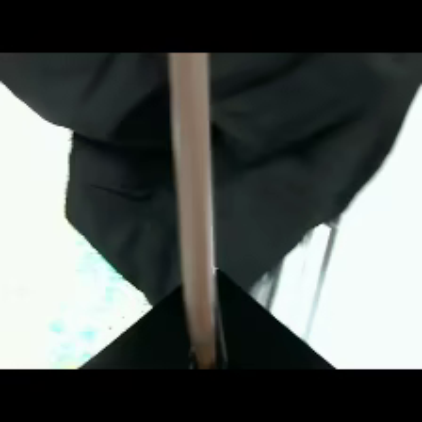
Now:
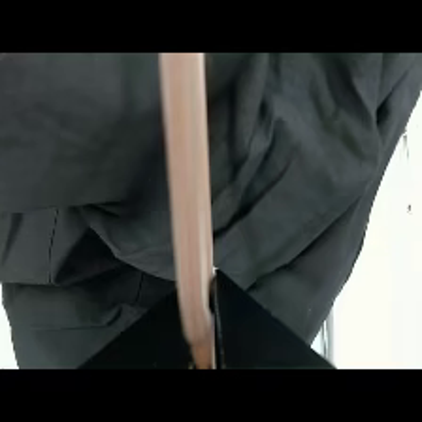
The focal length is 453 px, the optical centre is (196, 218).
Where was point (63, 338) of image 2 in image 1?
[100, 195]
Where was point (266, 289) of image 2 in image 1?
[271, 166]
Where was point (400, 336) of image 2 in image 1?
[391, 290]
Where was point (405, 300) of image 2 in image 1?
[406, 260]
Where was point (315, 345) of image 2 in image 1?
[310, 272]
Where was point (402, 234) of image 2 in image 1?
[419, 200]
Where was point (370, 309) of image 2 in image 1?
[369, 257]
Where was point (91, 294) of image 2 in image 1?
[132, 166]
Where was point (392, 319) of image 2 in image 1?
[388, 272]
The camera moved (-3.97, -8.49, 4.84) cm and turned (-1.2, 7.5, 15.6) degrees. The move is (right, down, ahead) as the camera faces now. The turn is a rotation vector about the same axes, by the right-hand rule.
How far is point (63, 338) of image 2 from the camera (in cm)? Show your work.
Same point in image 1: (100, 195)
Lens distortion: small
With the camera's turn undone = (100, 195) rotated by (1.2, -7.5, -15.6) degrees = (32, 220)
Shift in y = 220 - 338 = -118 px
Pixels from centre = 220 - 218 = 2 px
Depth = (focal length × move down - pixels from centre × move ahead) / shift = (453 × (-8.49) - 2 × 4.84) / (-118) = (-3845.97 - 9.68) / (-118) = -3855.65 / (-118) = 32.7 cm
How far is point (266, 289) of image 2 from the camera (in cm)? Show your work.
Same point in image 1: (271, 166)
Lens distortion: small
With the camera's turn undone = (271, 166) rotated by (1.2, -7.5, -15.6) degrees = (194, 147)
Shift in y = 147 - 289 = -142 px
Pixels from centre = 147 - 218 = -71 px
Depth = (focal length × move down - pixels from centre × move ahead) / shift = (453 × (-8.49) - (-71) × 4.84) / (-142) = (-3845.97 - (-343.64)) / (-142) = -3502.33 / (-142) = 24.7 cm
